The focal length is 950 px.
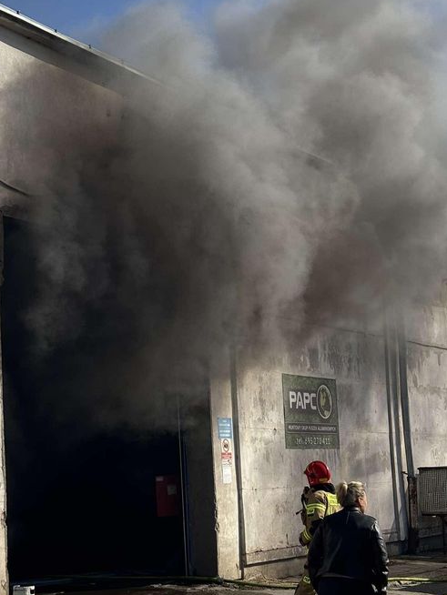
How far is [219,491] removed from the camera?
12.7 m

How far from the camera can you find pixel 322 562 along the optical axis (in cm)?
592

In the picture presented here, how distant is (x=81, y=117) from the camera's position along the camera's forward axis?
1224 cm

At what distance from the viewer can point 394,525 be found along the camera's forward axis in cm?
1698

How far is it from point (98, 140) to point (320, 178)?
3661 mm

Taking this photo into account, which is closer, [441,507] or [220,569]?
[220,569]

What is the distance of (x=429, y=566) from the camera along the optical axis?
49.7 feet

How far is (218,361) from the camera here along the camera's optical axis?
13.0 metres

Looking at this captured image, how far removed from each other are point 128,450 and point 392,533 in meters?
5.52

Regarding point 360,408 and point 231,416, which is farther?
point 360,408

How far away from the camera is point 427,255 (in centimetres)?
1633

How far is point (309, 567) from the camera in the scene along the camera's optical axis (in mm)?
5999

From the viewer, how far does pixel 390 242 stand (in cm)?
1551

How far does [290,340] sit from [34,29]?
5952 millimetres

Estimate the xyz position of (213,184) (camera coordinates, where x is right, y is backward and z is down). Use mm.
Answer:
(-138, -13054, -1550)

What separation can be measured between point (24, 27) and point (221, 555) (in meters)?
7.13

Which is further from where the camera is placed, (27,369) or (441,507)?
(441,507)

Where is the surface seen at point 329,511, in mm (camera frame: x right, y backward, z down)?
(918, -8244, 1864)

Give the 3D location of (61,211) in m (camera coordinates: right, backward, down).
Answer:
(-2.00, -11.72, -1.06)

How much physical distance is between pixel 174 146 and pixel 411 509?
331 inches

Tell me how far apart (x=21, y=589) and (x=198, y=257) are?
5928 mm
